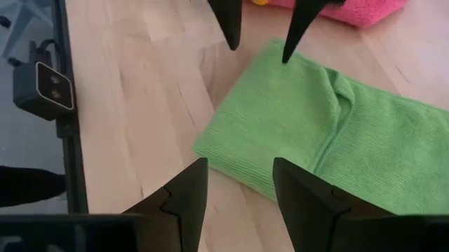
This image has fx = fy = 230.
Q1. Suppose the image is mirrored so that its top and bottom trade places. Is the pink towel @ 360,12 then on the right or left side? Return JSON.
A1. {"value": "right"}

Q2. If one arm comes in from the left edge of the photo and another from the right, which arm is nearer to the green towel @ 360,135, left or right? Return JSON.
A2. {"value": "right"}

Q3. To centre the pink towel @ 360,12 in the frame, would a right or left pan of the camera help? Return JSON.
A3. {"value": "right"}

